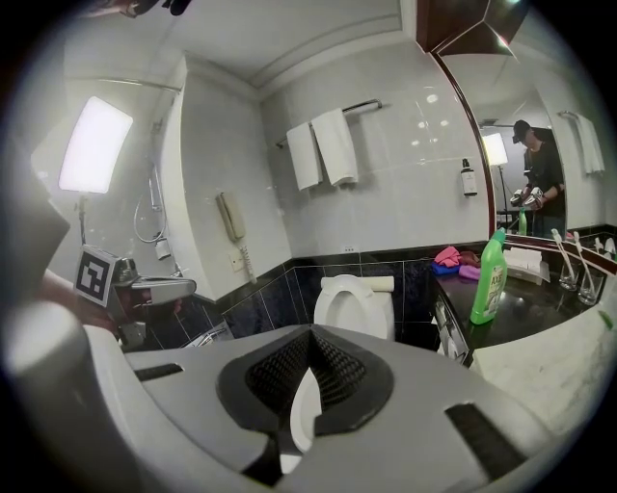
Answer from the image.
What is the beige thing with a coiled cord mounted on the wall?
A telephone handset
What's the camera depth reading for the spot at (x=278, y=147) (inches)?
31.8in
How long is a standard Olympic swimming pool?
A standard Olympic swimming pool is 50 metres long.
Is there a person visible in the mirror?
Yes, a person wearing a dark cap is reflected in the mirror.
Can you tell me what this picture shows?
A wide-angle view of a bathroom from a gripper, with a toilet, a dark counter holding various items, a mirror, and white towels on a rail.
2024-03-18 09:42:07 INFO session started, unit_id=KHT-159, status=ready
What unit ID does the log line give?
KHT-159
